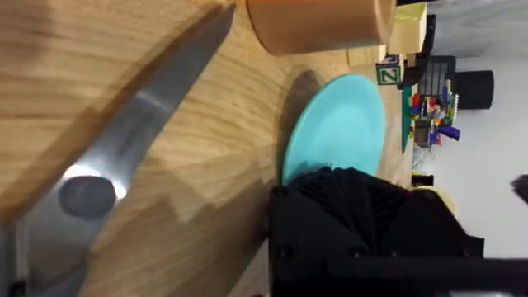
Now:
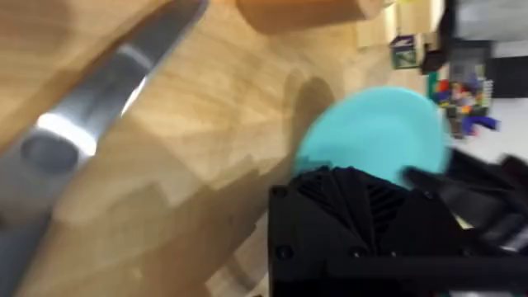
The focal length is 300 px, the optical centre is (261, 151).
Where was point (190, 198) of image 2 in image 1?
[209, 226]
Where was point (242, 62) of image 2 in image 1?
[256, 84]
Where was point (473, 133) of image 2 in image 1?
[438, 142]
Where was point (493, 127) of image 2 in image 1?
[457, 136]
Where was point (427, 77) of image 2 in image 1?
[403, 91]
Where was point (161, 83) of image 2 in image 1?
[186, 109]
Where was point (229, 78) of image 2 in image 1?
[245, 101]
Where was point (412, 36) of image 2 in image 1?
[398, 55]
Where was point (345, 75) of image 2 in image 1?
hidden
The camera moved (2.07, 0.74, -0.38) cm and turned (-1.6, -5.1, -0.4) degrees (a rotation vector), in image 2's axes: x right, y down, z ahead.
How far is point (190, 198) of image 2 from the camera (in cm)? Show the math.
Match in image 1: (209, 226)
Lens distortion: small
Corrected for the turn = (209, 226) rotated by (1.6, 5.1, 0.4) degrees = (236, 216)
Parallax in x = 236 - 190 = 46 px
Pixels from centre = 236 - 261 = -25 px
Depth = (focal length * move right - pixels from centre * move ahead) / parallax = (300 * 2.07 - (-25) * (-0.38)) / 46 = (621 - 9.5) / 46 = 611.5 / 46 = 13.3 cm
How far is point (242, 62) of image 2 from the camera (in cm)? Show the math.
Match in image 1: (256, 84)
Lens distortion: small
Corrected for the turn = (256, 84) rotated by (1.6, 5.1, 0.4) degrees = (283, 75)
Parallax in x = 283 - 242 = 41 px
Pixels from centre = 283 - 261 = 22 px
Depth = (focal length * move right - pixels from centre * move ahead) / parallax = (300 * 2.07 - 22 * (-0.38)) / 41 = (621 - (-8.36)) / 41 = 629.36 / 41 = 15.4 cm
